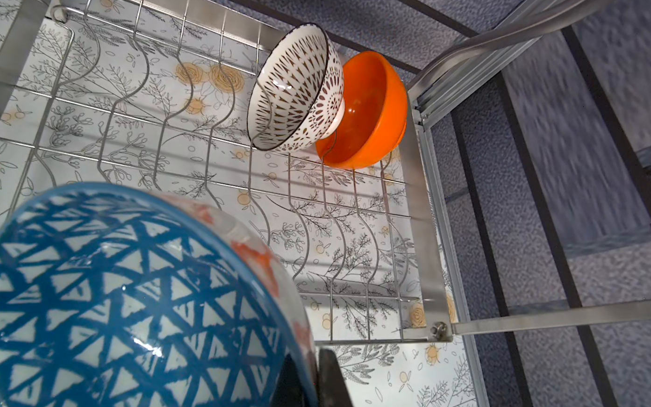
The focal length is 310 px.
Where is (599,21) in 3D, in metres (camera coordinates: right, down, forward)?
(0.319, -0.199, 0.379)

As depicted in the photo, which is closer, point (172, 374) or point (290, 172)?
point (172, 374)

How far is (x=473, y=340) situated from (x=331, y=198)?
0.239 m

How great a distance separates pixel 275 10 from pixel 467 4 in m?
0.255

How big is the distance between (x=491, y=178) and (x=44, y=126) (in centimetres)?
53.3

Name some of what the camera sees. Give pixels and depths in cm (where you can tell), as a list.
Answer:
- blue triangle-patterned bowl (126, 311): 12.0 cm
- white lattice bowl (296, 89): 33.1 cm
- orange bowl (374, 112)

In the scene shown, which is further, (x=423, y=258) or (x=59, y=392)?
(x=423, y=258)

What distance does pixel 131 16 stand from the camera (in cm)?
31.7

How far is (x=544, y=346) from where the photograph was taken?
39.7 cm

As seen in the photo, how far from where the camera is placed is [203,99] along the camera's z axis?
0.330m

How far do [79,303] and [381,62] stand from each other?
274mm

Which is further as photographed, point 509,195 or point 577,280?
point 509,195

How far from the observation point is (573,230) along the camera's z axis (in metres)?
0.381

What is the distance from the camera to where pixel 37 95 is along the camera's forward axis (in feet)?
0.818

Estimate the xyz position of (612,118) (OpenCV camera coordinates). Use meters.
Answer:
(0.312, -0.087, 0.359)

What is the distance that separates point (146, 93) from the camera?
29.8 centimetres

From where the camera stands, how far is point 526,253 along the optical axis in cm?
42.4

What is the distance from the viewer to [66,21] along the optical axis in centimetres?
28.0
